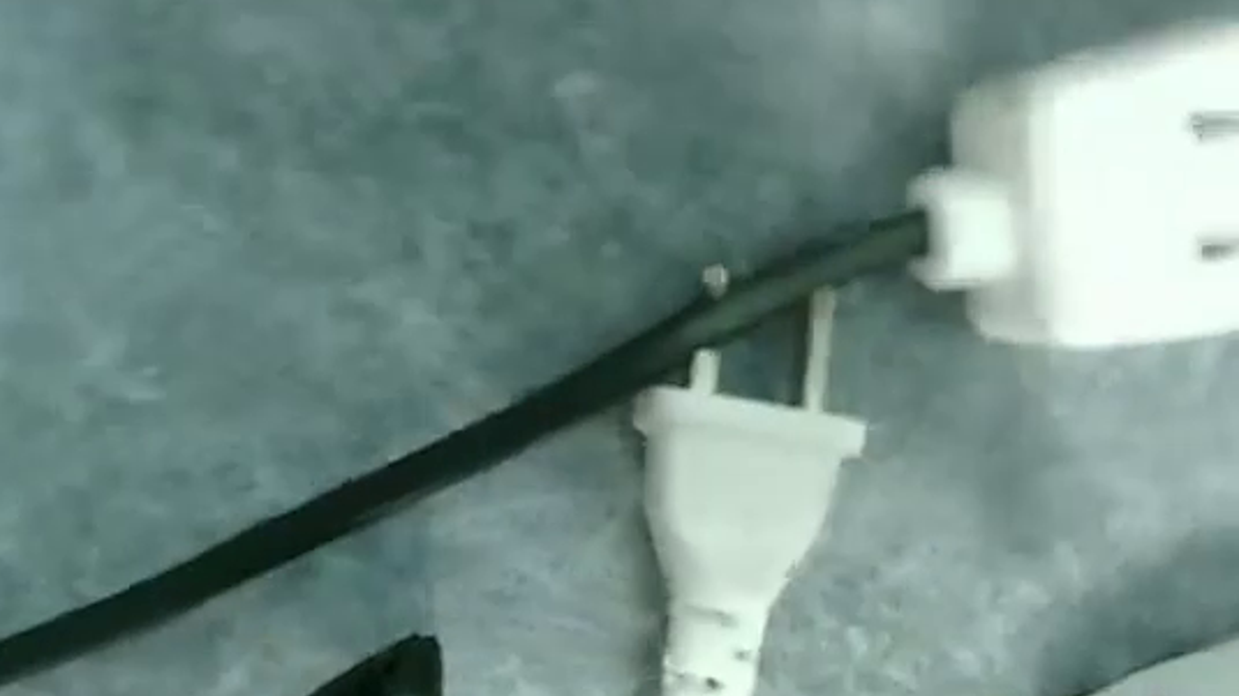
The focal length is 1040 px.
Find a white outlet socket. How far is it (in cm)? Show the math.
Position in the image: (1113, 190)
Edges: (1073, 56), (1073, 348)
Size in pixels = 348 - 56 = 292 px
Real size: about 2.9 cm
Depth = focal length * real size / size in pixels = 1040 * 2.9 / 292 = 10.3 cm
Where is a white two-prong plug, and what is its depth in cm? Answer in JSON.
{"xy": [740, 509], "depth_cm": 11.6}
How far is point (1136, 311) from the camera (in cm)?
10.7
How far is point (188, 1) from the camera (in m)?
0.107
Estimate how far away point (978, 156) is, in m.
0.108
